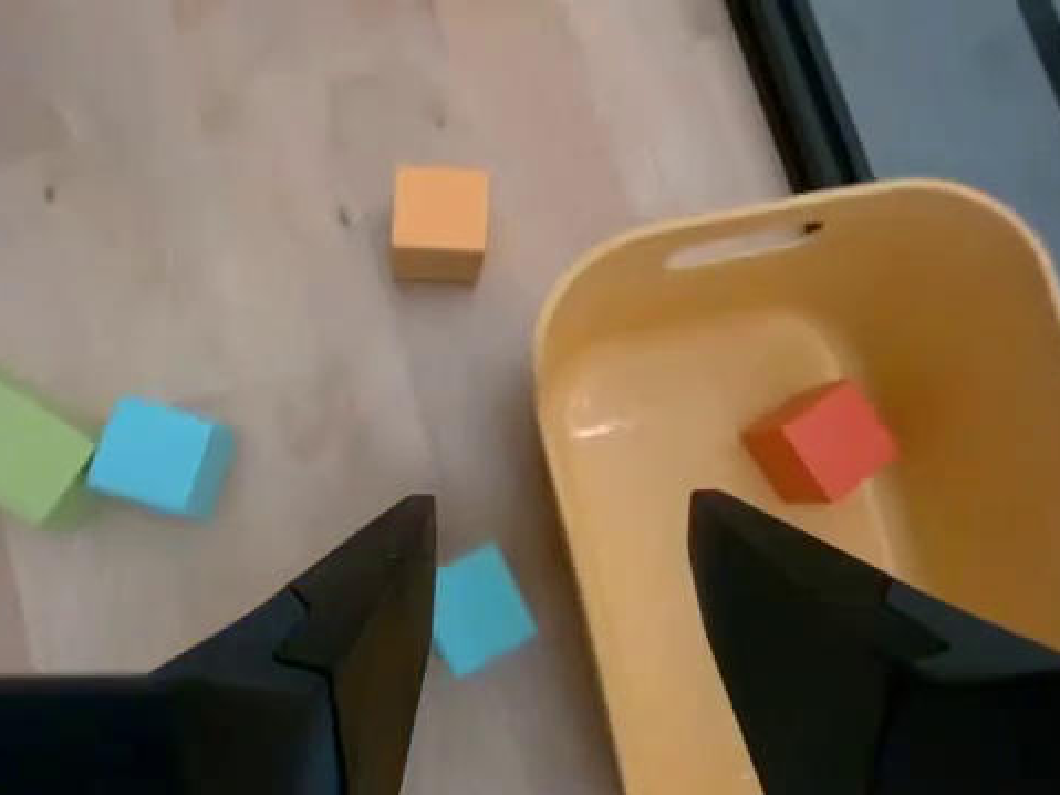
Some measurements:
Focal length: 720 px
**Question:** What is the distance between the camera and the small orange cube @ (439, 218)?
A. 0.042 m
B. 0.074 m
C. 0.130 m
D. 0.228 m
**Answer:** D

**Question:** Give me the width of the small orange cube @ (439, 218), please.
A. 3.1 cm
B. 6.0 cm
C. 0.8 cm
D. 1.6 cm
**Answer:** A

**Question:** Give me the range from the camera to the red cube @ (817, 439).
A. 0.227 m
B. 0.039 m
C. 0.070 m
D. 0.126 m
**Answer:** A

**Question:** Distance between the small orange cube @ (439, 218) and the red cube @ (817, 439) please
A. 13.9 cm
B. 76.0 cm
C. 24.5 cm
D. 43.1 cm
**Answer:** A

